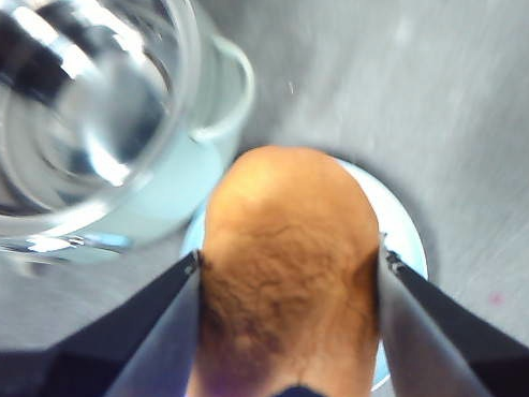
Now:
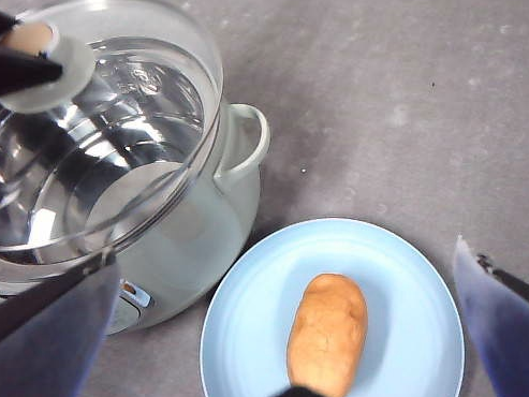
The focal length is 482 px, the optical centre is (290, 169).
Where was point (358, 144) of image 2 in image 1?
[354, 61]
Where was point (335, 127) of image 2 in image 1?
[330, 36]
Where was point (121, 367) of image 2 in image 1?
[106, 276]
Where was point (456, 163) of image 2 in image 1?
[455, 99]
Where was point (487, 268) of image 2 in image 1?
on the gripper
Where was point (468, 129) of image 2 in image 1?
[476, 58]
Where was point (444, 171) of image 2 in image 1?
[441, 106]
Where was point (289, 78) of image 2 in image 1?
out of view
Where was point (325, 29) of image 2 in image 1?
out of view
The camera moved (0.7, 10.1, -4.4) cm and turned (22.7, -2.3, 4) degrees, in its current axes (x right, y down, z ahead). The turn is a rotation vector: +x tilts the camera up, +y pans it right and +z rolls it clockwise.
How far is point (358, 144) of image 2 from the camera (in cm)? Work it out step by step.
Same point in image 1: (354, 61)
Lens distortion: small
Corrected for the turn = (354, 61) rotated by (-22.7, 2.3, -4) degrees = (372, 249)
Shift in y = 249 − 144 = 105 px
Pixels from centre = 249 − 169 = 80 px
Depth = (focal length × move down − pixels from centre × move ahead) / shift = (482 × 10.1 − 80 × (-4.4)) / 105 = (4868.2 − (-352)) / 105 = 5220.2 / 105 = 49.7 cm
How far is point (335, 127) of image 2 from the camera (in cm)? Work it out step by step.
Same point in image 1: (330, 36)
Lens distortion: small
Corrected for the turn = (330, 36) rotated by (-22.7, 2.3, -4) degrees = (346, 227)
Shift in y = 227 − 127 = 100 px
Pixels from centre = 227 − 169 = 58 px
Depth = (focal length × move down − pixels from centre × move ahead) / shift = (482 × 10.1 − 58 × (-4.4)) / 100 = (4868.2 − (-255.2)) / 100 = 5123.4 / 100 = 51.2 cm
